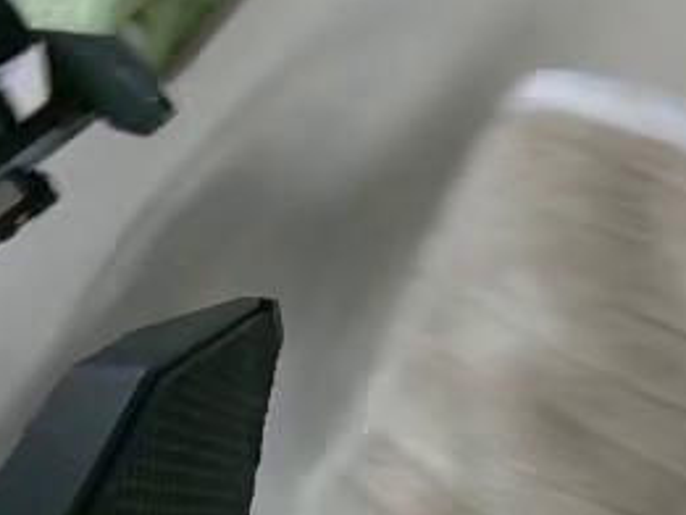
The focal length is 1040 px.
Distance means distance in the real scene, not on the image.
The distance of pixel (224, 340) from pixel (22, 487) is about 0.024 meters.
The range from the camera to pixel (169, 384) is 0.079 meters.
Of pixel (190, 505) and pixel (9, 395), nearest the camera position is pixel (190, 505).
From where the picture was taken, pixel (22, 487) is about 0.070 meters away.
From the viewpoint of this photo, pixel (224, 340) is 0.090 meters away.
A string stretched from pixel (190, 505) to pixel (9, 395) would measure 0.352 meters.
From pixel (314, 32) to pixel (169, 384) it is 0.341 meters.
